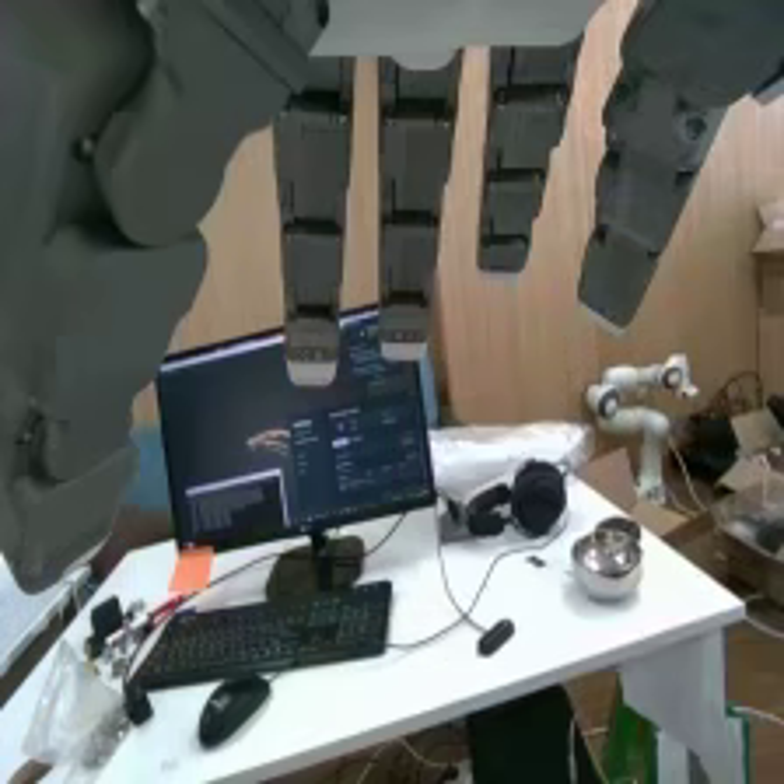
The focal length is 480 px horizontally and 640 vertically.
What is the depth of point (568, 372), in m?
2.651
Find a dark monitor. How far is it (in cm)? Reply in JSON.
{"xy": [253, 456], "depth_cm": 98.1}
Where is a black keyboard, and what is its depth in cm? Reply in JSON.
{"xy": [348, 624], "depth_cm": 81.4}
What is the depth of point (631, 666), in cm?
72.6
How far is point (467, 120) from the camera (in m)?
2.458
